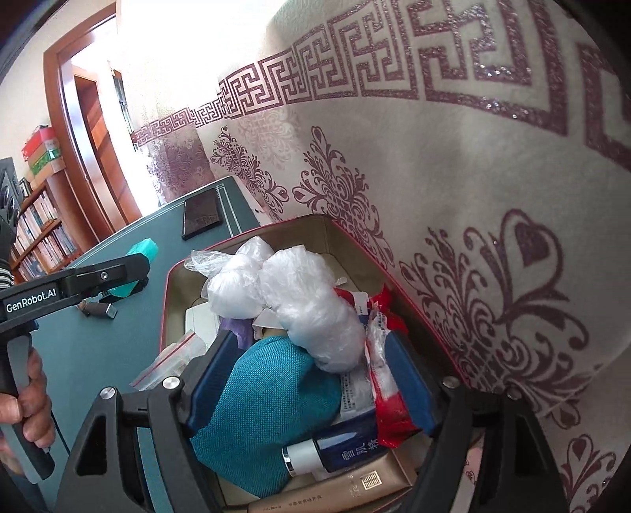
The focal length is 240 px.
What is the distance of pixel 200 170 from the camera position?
1.860ft

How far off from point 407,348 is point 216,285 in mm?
133

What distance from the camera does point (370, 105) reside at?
0.302ft

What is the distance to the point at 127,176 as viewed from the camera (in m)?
1.898

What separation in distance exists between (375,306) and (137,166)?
3314mm

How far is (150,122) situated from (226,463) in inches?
26.61

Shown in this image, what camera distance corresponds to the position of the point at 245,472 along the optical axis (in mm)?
101

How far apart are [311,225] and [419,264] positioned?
0.505ft

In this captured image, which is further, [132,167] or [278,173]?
[132,167]

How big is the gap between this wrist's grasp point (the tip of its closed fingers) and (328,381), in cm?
3.4

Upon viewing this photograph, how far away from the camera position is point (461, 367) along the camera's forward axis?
0.110 m

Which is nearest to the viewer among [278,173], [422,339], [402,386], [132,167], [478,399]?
[478,399]

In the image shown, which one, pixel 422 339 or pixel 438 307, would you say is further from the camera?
pixel 422 339

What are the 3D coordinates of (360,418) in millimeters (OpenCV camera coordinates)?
(28, 83, 117)

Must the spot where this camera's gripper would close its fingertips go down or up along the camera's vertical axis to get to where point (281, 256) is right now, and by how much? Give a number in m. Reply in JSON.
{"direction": "up", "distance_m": 0.045}

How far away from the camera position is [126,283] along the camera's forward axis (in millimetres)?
126

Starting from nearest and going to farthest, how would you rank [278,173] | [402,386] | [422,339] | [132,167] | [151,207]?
1. [402,386]
2. [422,339]
3. [278,173]
4. [132,167]
5. [151,207]

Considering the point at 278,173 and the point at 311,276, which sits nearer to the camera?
the point at 311,276

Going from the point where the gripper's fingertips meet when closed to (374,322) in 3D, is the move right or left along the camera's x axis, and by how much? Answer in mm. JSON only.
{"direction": "right", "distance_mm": 36}

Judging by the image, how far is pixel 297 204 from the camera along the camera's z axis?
0.827ft

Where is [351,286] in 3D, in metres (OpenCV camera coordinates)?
(0.040, 0.016, 0.240)

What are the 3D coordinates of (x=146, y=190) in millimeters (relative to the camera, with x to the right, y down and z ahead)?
(-2097, -1027, 2454)

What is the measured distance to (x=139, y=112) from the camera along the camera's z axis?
15.60 inches

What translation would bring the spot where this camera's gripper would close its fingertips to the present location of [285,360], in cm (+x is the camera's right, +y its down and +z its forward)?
(-1.6, 1.5, 0.1)

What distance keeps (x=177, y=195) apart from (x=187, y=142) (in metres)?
0.144

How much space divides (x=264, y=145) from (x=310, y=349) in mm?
192

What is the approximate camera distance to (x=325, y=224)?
0.248 m
